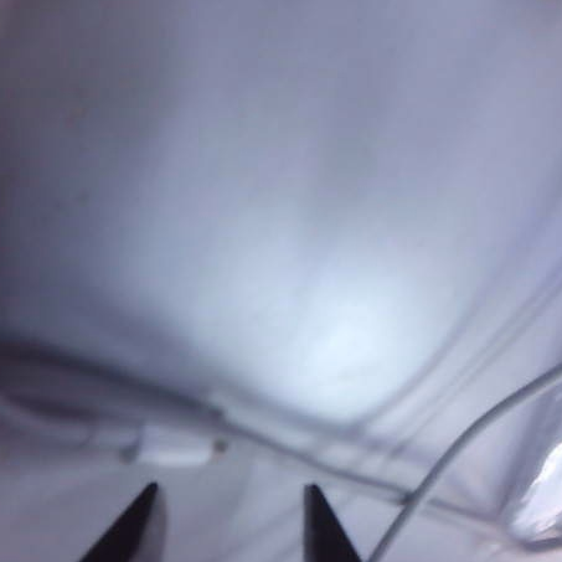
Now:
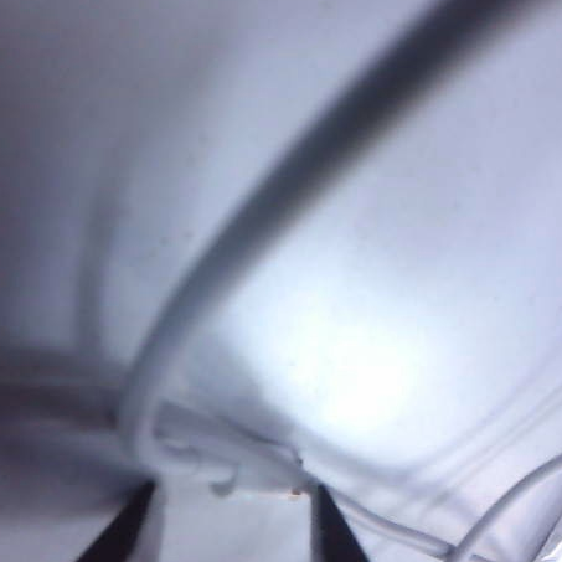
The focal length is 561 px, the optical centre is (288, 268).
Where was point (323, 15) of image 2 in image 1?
out of view
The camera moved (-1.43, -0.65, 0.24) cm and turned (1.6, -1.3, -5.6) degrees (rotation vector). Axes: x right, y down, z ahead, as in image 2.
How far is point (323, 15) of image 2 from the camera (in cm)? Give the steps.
In image 1: out of view, so can't triangulate
Depth ≈ 6.4 cm
